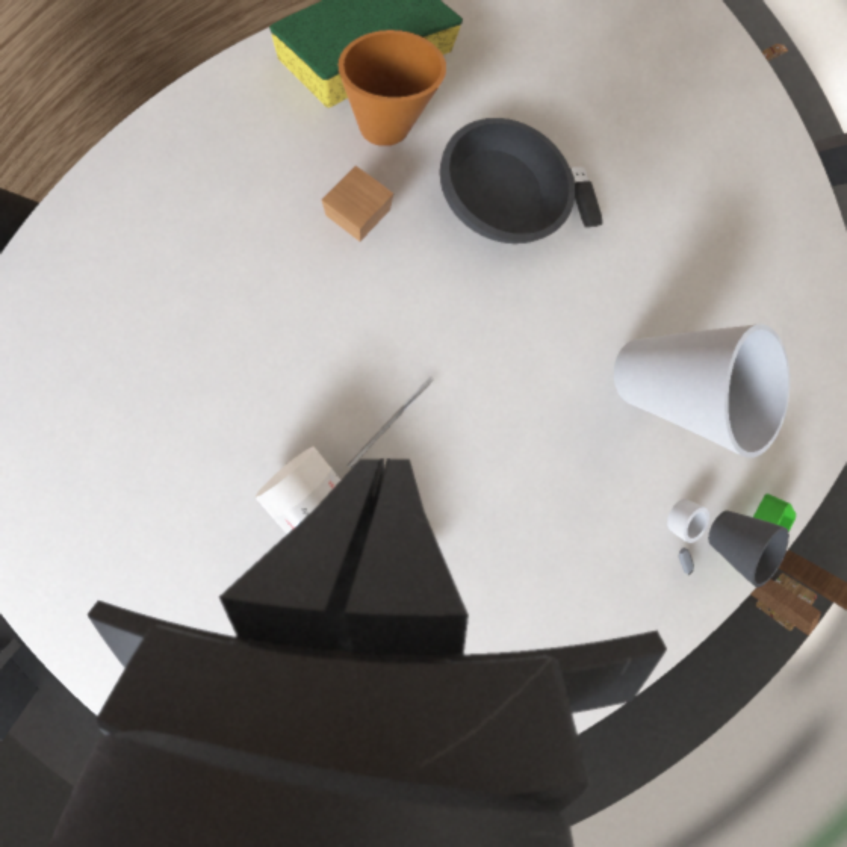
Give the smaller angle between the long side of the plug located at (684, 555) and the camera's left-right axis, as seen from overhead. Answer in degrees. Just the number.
53
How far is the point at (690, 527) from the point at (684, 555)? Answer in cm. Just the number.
3
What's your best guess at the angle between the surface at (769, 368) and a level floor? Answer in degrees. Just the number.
84
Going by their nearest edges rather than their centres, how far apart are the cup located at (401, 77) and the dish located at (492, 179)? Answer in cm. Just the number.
2
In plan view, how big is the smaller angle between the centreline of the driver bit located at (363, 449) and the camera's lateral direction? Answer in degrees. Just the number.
46
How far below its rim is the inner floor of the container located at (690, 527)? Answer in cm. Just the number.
2
